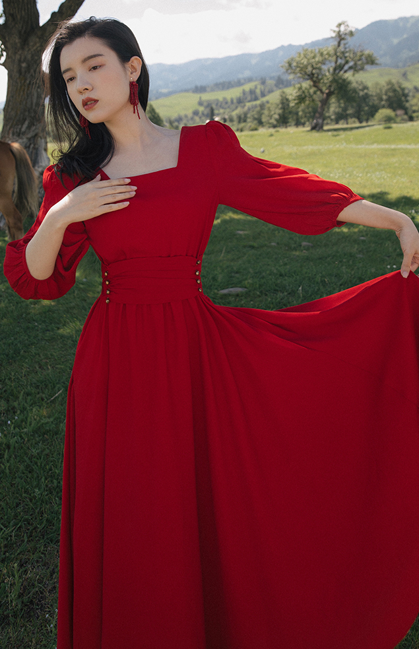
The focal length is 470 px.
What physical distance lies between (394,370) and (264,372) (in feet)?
2.21

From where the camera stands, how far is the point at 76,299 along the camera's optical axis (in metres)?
6.58

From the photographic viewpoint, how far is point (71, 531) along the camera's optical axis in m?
2.24

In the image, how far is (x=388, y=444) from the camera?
2.32 m

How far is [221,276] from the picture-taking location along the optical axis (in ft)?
22.5

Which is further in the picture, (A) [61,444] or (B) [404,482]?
(A) [61,444]

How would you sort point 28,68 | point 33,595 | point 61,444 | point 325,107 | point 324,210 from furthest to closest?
point 325,107 → point 28,68 → point 61,444 → point 33,595 → point 324,210

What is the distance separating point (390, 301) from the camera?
2336mm

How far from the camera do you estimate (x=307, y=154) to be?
791 inches

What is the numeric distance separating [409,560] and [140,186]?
85.0 inches

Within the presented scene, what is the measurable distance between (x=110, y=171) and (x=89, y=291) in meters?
4.92

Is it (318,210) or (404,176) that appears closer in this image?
(318,210)

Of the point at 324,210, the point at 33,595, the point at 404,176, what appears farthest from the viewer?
the point at 404,176

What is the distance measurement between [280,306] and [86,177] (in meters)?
4.06

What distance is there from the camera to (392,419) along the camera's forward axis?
2.32 metres

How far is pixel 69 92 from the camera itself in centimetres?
203

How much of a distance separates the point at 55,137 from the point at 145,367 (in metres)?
1.31

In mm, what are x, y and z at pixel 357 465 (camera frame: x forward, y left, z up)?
(2290, -710, -679)

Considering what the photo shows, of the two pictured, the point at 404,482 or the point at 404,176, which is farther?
the point at 404,176

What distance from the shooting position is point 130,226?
6.53 ft

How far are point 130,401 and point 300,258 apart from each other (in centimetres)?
602

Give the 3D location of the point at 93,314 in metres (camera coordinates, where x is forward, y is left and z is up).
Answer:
(2.23, 0.56, 0.05)

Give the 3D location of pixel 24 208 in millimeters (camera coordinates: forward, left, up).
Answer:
(8818, 3564, 2249)
